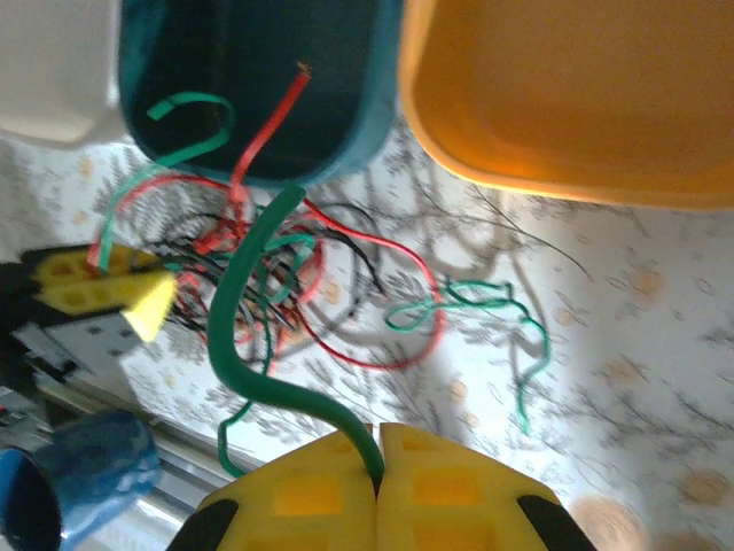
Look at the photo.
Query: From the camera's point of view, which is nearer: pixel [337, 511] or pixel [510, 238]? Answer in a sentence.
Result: That would be pixel [337, 511].
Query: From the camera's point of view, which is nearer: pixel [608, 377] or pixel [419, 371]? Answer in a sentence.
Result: That would be pixel [608, 377].
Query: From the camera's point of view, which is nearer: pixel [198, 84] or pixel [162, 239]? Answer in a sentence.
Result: That would be pixel [198, 84].
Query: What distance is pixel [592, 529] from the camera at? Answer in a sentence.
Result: The camera is 9.6 inches from pixel [592, 529].
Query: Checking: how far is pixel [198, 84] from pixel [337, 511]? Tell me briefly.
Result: approx 12.1 inches
